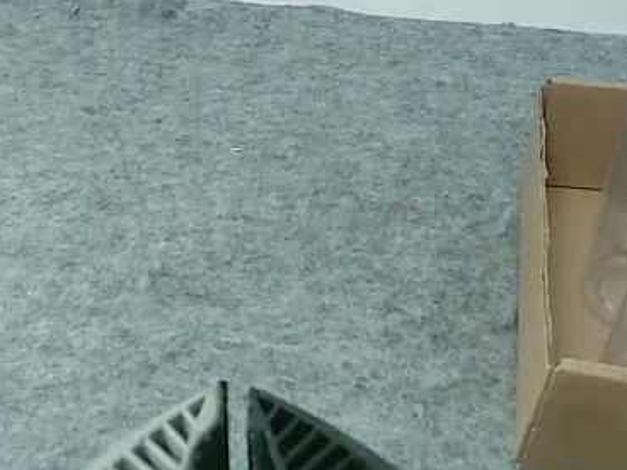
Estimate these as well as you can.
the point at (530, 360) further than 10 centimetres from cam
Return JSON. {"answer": true}
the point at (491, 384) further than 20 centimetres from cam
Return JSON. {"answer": true}
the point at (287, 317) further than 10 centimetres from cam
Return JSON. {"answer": true}
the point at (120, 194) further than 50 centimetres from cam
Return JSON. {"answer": false}
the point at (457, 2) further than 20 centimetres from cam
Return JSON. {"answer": true}
